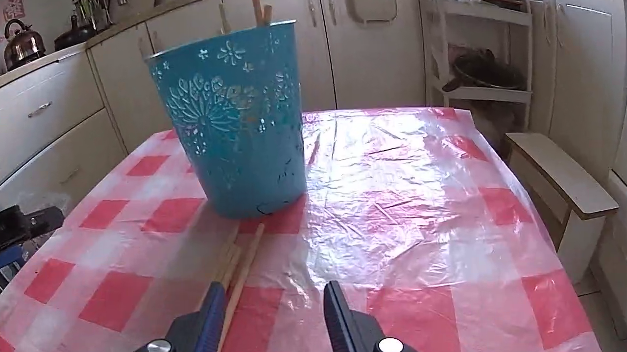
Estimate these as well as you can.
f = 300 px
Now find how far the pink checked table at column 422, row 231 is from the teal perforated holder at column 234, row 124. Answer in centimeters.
16.2 cm
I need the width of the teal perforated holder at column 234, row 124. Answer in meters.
0.104 m
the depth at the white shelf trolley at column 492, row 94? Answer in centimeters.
72.7 cm
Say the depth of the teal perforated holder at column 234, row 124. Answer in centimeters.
21.0 cm
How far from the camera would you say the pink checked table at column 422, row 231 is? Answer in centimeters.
21.0 cm
